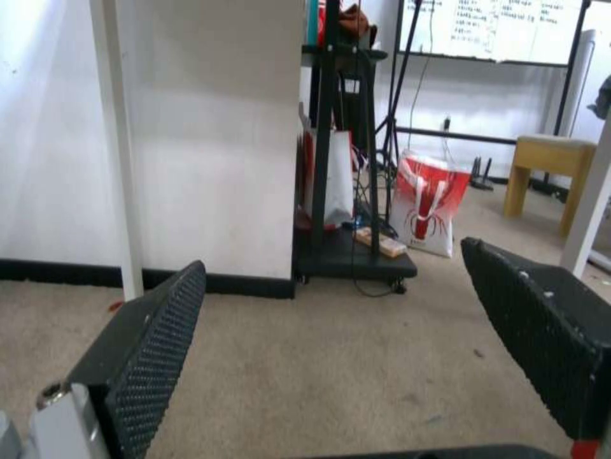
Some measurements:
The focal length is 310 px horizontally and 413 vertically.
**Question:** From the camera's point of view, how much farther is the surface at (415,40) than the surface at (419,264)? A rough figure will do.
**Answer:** approx. 4 ft

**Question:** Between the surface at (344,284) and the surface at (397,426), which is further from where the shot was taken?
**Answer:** the surface at (344,284)

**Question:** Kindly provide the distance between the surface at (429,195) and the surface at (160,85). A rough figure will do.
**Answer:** approx. 3 ft

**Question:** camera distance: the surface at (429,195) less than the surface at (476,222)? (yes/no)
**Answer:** yes

